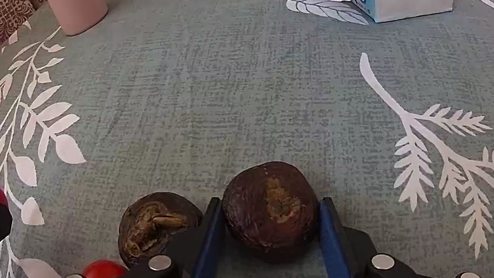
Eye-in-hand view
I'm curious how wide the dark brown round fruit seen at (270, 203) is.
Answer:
0.037 meters
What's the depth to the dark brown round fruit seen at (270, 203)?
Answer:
0.110 meters
